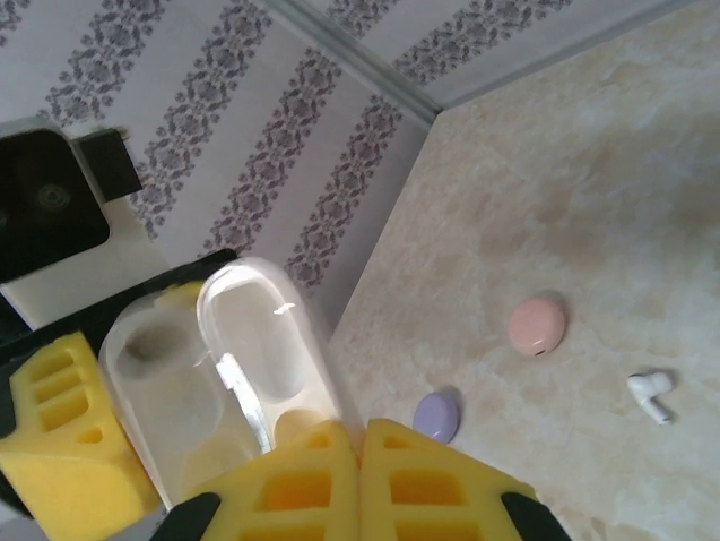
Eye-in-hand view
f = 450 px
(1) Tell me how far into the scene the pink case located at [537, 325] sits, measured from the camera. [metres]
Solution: Around 0.347 m.
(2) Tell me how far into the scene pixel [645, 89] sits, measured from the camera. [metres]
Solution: Around 0.387 m.
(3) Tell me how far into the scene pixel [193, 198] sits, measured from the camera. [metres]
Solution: Around 0.690 m.
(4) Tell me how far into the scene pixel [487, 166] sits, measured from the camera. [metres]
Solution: Around 0.551 m.
